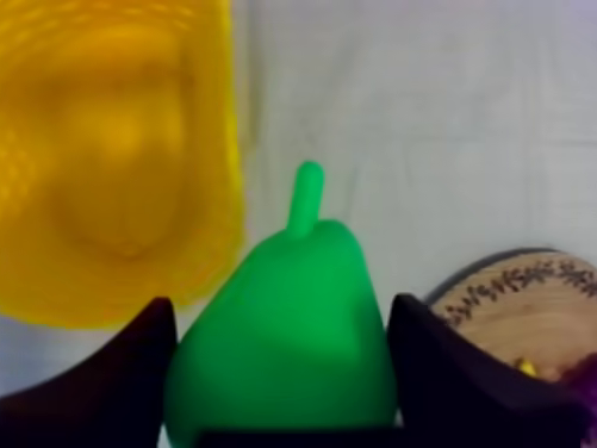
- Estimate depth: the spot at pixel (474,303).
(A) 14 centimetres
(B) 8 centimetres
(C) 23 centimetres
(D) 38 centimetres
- D
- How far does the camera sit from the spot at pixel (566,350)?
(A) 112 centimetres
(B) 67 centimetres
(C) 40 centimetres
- C
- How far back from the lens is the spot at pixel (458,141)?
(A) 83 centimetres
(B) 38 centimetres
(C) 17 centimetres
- B
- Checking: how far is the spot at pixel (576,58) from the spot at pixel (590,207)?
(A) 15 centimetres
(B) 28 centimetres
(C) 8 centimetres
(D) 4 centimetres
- A
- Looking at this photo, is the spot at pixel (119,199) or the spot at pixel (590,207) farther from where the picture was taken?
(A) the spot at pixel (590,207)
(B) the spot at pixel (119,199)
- A
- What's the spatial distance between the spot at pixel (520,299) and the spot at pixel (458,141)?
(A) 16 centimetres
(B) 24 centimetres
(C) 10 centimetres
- A
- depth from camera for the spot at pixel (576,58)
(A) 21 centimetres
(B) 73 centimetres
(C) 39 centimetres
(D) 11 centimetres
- C
